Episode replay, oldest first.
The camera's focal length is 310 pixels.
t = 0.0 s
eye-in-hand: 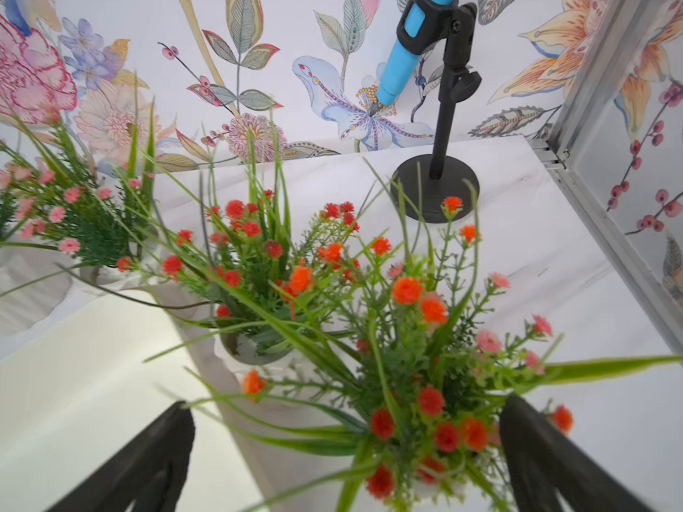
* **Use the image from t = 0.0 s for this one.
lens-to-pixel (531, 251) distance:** 335 mm
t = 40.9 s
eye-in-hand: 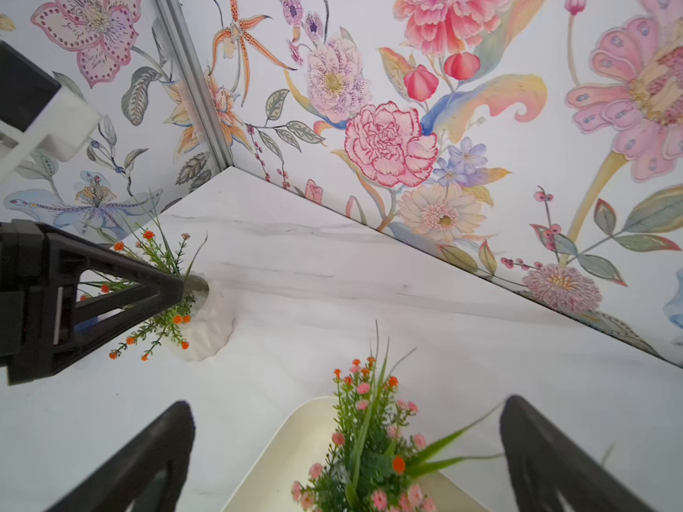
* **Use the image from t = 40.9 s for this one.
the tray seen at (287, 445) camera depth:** 323 mm
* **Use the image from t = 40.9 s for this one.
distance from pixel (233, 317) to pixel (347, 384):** 273 mm
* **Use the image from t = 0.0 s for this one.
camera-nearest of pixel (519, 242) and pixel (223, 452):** pixel (223, 452)
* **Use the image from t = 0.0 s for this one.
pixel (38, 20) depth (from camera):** 347 mm
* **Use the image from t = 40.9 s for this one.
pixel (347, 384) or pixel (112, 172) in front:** pixel (347, 384)
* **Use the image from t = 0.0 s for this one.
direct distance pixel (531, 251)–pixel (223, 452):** 350 mm
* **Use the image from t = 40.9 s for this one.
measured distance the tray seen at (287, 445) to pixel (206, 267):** 326 mm
